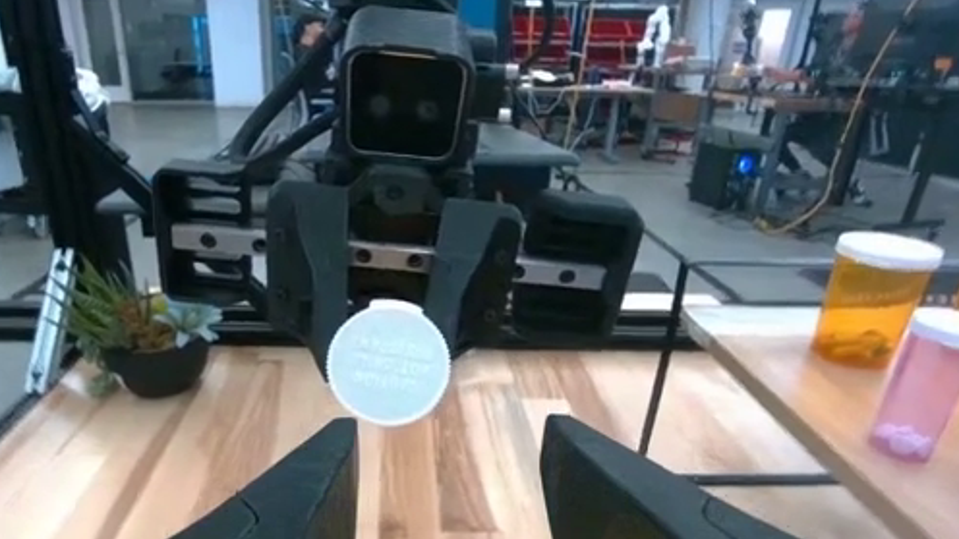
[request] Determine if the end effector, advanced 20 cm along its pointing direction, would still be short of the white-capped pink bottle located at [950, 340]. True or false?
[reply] false
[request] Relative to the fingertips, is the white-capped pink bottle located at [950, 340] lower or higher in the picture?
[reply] higher
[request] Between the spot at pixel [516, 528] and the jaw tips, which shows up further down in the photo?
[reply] the spot at pixel [516, 528]
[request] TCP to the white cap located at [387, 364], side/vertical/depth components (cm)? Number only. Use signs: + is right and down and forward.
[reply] [-1.2, -0.4, 2.6]
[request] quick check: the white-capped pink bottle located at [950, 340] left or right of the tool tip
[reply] right
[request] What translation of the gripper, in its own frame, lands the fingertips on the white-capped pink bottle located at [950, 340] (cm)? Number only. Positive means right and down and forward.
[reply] [20.6, 3.0, 13.1]
